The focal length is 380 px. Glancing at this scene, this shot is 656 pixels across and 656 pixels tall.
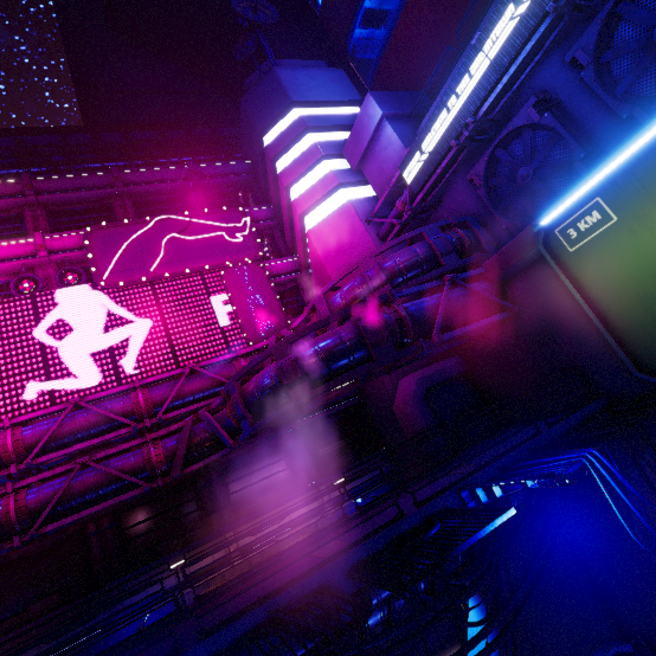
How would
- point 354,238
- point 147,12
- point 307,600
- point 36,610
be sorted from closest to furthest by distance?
1. point 307,600
2. point 36,610
3. point 354,238
4. point 147,12

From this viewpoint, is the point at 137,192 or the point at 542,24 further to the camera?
the point at 137,192

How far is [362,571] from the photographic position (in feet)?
27.0

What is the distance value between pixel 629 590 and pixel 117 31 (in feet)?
209

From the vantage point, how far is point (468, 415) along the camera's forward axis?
15.5 m

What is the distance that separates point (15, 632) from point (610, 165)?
2536 cm

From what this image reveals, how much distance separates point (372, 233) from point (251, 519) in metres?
16.4

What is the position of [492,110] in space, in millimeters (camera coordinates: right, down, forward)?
(6779, -9058, 15814)

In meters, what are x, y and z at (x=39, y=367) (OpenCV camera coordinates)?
(-13.81, 1.87, 17.51)

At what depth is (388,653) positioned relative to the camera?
9600mm

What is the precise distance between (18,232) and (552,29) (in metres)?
28.3

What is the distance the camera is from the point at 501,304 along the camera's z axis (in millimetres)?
14304

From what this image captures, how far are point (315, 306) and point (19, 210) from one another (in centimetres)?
1999

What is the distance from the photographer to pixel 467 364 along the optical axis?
58.2 ft

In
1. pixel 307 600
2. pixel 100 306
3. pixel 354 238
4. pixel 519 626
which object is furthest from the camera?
pixel 354 238

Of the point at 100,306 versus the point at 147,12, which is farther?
the point at 147,12

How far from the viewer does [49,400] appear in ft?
56.0

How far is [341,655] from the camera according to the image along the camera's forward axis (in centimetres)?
553

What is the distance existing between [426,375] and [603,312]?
6869 mm

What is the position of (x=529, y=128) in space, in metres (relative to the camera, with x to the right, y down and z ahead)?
(7.81, -7.78, 14.89)

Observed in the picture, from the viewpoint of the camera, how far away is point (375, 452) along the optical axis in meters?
22.3

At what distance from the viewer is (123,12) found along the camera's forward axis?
132 ft

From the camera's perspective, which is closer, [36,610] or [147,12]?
[36,610]
